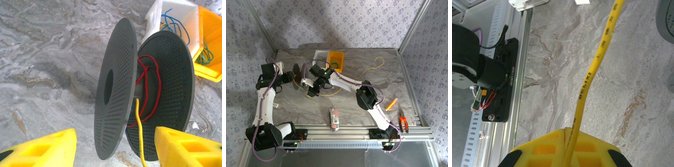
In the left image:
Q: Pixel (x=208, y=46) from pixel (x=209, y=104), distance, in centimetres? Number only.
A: 19.1
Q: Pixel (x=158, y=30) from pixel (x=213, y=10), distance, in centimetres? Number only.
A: 38.7
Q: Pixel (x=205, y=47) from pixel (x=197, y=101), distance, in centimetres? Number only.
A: 15.7
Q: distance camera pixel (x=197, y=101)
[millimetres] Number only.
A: 381
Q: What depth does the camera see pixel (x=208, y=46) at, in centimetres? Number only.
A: 43.7
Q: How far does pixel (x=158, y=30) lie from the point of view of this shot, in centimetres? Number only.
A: 30.7
